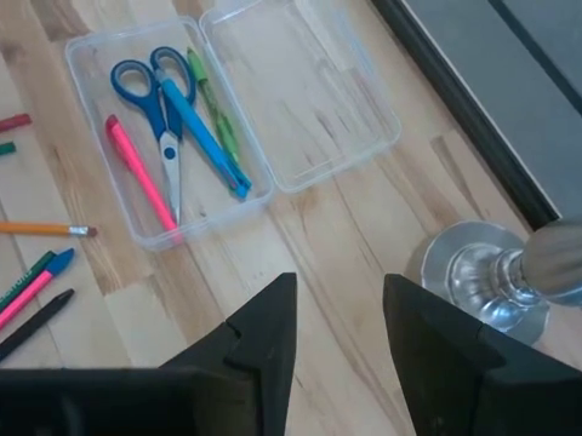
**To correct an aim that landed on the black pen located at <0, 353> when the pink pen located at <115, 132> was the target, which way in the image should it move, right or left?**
right

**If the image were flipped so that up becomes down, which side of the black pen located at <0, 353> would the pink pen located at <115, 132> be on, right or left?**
right

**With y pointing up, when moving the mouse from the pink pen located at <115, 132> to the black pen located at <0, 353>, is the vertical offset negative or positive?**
negative

